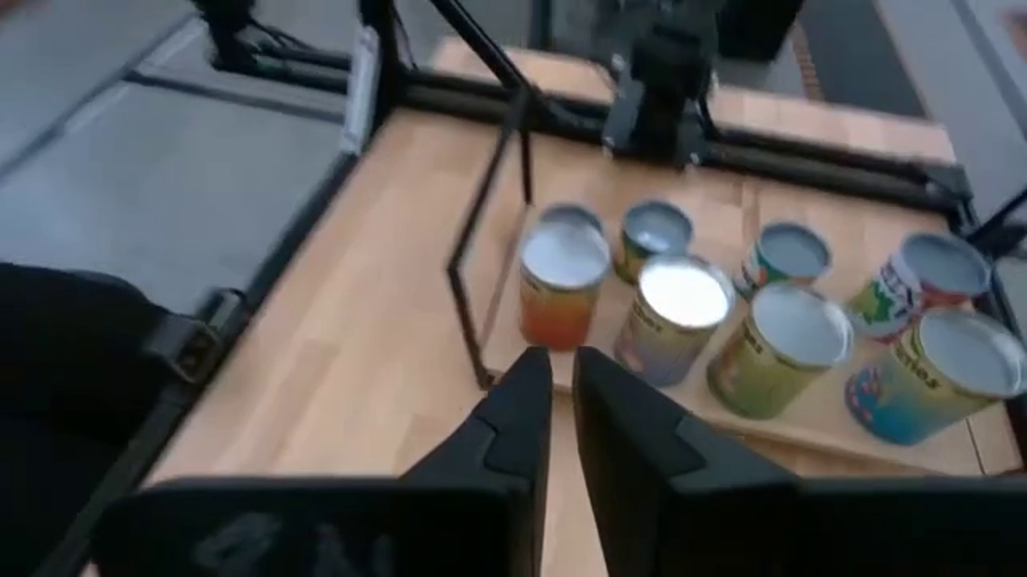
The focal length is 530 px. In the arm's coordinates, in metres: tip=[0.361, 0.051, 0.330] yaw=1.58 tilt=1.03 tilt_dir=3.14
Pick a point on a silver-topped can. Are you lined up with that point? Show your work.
Silver-topped can: at (682, 303)
Spot straight below the gripper: below the image
Gap right in the image ≈ 0.111 m
Gap up in the image ≈ 0.167 m
Image right, in the arm's axes = (cos(yaw), sin(yaw)) = (cos(1.58), sin(1.58)) = (-0.009, 1.000)
Image up, in the arm's axes = (-sin(yaw), cos(yaw)) = (-1.000, -0.009)
Move = gap right × image right + gap up × image up = 0.111 × (-0.009, 1.000) + 0.167 × (-1.000, -0.009) = (-0.168, 0.109) m
Goal = tip + move = (0.361, 0.051) + (-0.168, 0.109) = (0.193, 0.160) m
Length of the move = √((-0.168)² + 0.109²) = 0.200 m
Lined up (within 0.02 m)? 0.200 ≥ 0.02, so no
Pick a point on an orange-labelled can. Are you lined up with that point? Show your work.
Orange-labelled can: at (565, 249)
Spot straight below the gripper: below the image
Gap right in the image ≈ 0.031 m
Gap up in the image ≈ 0.212 m
Image right, in the arm's axes = (cos(yaw), sin(yaw)) = (cos(1.58), sin(1.58)) = (-0.009, 1.000)
Image up, in the arm's axes = (-sin(yaw), cos(yaw)) = (-1.000, -0.009)
Move = gap right × image right + gap up × image up = 0.031 × (-0.009, 1.000) + 0.212 × (-1.000, -0.009) = (-0.212, 0.029) m
Goal = tip + move = (0.361, 0.051) + (-0.212, 0.029) = (0.149, 0.080) m
Length of the move = √((-0.212)² + 0.029²) = 0.214 m
Lined up (within 0.02 m)? 0.214 ≥ 0.02, so no
